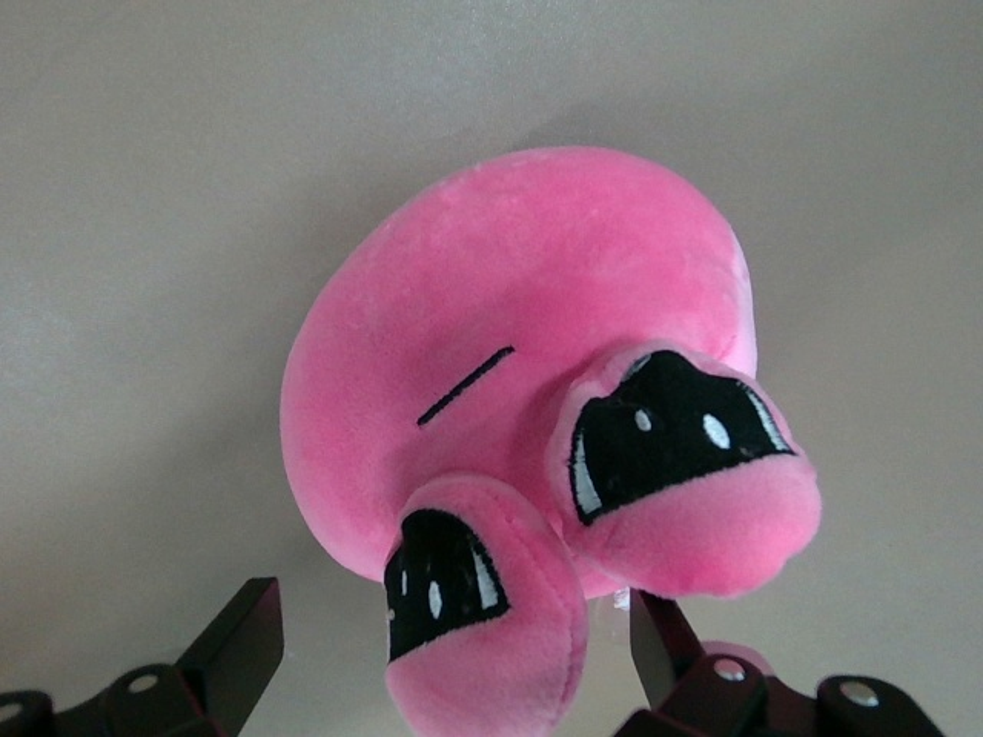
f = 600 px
From the hand's current position, the pink toy at (x=530, y=426) is to the right.
